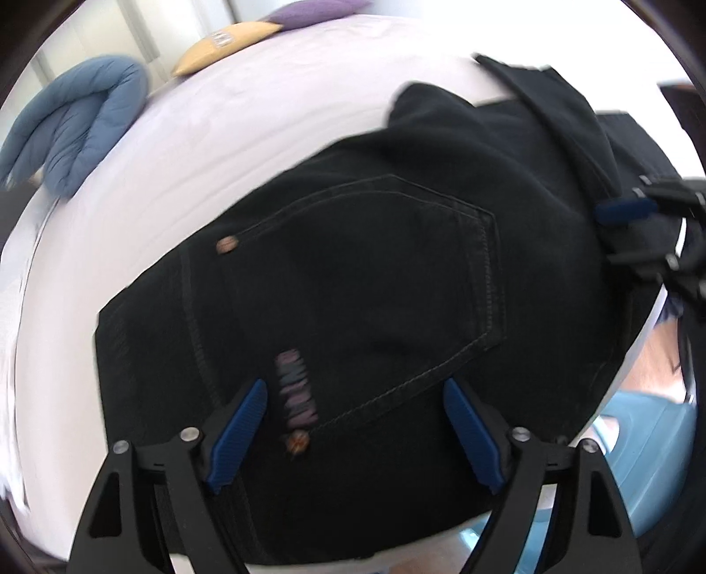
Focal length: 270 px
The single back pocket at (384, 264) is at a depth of 5.4in.
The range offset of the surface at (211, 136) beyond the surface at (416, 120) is 3.5in.
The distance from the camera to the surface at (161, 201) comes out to 8.6in.
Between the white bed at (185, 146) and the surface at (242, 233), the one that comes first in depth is the surface at (242, 233).
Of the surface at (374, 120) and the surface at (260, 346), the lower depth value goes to the surface at (260, 346).
